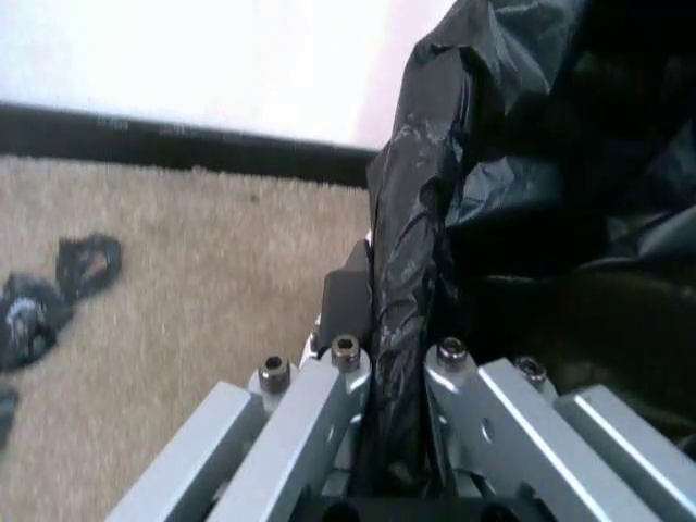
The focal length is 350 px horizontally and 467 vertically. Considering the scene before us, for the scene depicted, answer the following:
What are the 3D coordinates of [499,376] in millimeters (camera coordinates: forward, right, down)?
(78, 34, 19)

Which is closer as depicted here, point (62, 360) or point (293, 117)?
point (62, 360)

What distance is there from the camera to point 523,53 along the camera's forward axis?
13.6cm

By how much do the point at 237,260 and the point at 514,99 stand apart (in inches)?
13.73

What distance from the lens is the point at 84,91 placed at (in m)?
0.382

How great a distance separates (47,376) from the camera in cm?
32.4

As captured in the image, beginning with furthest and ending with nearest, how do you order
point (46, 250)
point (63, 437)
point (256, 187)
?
point (256, 187) > point (46, 250) > point (63, 437)

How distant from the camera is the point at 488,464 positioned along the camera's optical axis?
0.259ft

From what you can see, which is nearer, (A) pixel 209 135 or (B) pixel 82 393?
(B) pixel 82 393

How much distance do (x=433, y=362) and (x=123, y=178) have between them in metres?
0.459

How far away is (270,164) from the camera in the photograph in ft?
1.546

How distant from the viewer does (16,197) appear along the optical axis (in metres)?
0.390

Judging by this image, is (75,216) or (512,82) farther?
(75,216)

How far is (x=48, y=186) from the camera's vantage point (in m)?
0.403

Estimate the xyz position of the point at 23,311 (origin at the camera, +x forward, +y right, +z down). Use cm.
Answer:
(33.7, -31.2, 3.5)

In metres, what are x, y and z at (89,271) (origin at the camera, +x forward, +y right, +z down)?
(0.373, -0.275, 0.006)

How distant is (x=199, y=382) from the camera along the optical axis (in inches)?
13.94

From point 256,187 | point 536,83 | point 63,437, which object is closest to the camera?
point 536,83

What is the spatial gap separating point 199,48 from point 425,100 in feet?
1.068

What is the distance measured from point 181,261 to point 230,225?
6.6 centimetres

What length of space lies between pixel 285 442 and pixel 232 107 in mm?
404

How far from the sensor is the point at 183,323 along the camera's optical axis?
1.232 feet

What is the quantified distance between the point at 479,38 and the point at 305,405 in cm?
12.0
